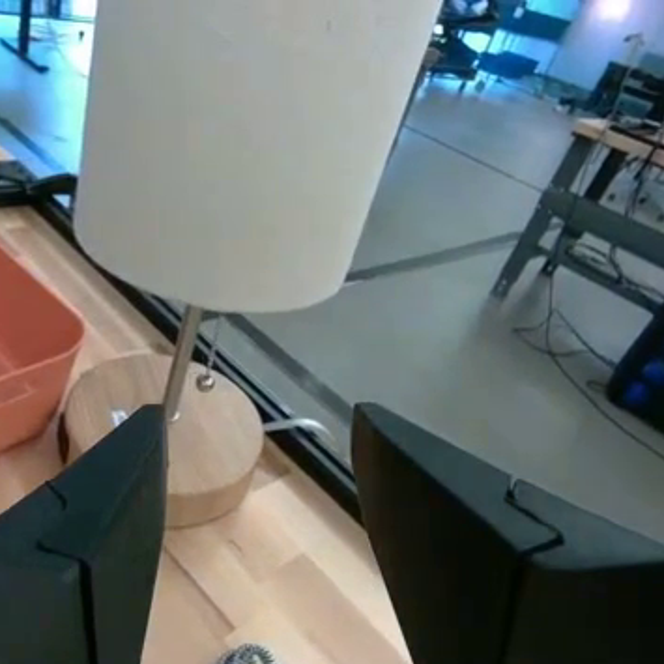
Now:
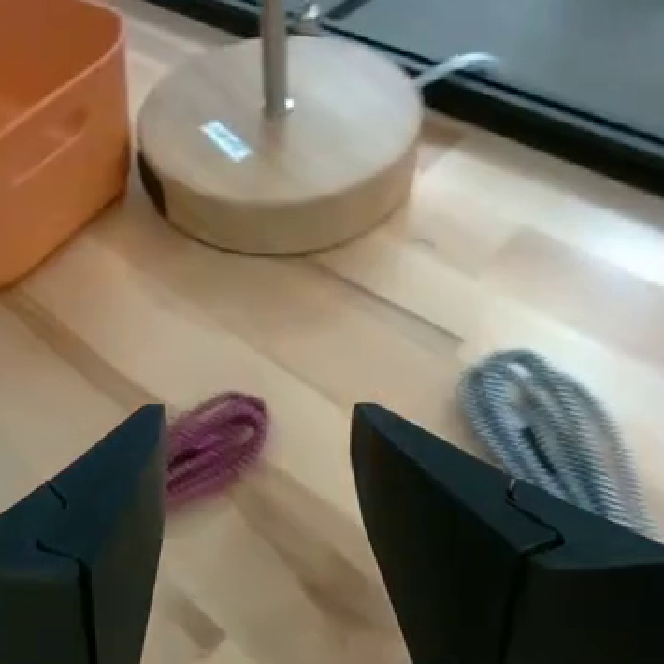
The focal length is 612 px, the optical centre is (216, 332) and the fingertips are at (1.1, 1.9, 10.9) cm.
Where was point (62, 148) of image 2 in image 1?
[13, 402]
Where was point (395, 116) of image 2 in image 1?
[243, 449]
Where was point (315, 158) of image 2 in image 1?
[178, 463]
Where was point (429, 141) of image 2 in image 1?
[265, 469]
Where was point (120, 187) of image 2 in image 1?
[41, 430]
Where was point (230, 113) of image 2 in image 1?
[135, 408]
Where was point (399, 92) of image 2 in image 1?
[252, 432]
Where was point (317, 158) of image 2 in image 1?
[179, 463]
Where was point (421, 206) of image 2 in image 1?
[244, 516]
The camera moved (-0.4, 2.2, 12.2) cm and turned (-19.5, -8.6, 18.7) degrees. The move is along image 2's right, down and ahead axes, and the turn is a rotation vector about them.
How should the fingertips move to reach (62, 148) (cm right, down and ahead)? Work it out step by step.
In image 1: (13, 402)
Lens distortion: small
Corrected for the turn = (13, 402) rotated by (19.5, 8.6, -18.7) degrees = (108, 241)
Shift in y = 241 - 148 = 93 px
Pixels from centre = 241 - 332 = -91 px
Depth = (focal length · move down - pixels from centre · move ahead) / shift = (612 · 2.2 - (-91) · 12.2) / 93 = (1346.4 - (-1110.2)) / 93 = 2456.6 / 93 = 26.4 cm
Right of the camera = (x - centre x) · depth / focal length = (62 - 216) · 26.4 / 612 = -6.6 cm
Down from the camera = (y - centre y) · depth / focal length = (148 - 332) · 26.4 / 612 = -7.9 cm
From the fingertips = (right, down, depth) - fingertips = (-6.6, -7.9, 26.4) - (1.1, 1.9, 10.9) = (-7.7, -9.8, 15.5) cm
Between the fingers? no
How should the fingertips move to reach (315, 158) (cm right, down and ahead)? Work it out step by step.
In image 1: (178, 463)
Lens distortion: small
Corrected for the turn = (178, 463) rotated by (19.5, 8.6, -18.7) degrees = (279, 246)
Shift in y = 246 - 158 = 88 px
Pixels from centre = 246 - 332 = -86 px
Depth = (focal length · move down - pixels from centre · move ahead) / shift = (612 · 2.2 - (-86) · 12.2) / 88 = (1346.4 - (-1049.2)) / 88 = 2395.6 / 88 = 27.2 cm
Right of the camera = (x - centre x) · depth / focal length = (315 - 216) · 27.2 / 612 = 4.4 cm
Down from the camera = (y - centre y) · depth / focal length = (158 - 332) · 27.2 / 612 = -7.7 cm
From the fingertips = (right, down, depth) - fingertips = (4.4, -7.7, 27.2) - (1.1, 1.9, 10.9) = (3.3, -9.6, 16.3) cm
Between the fingers? no
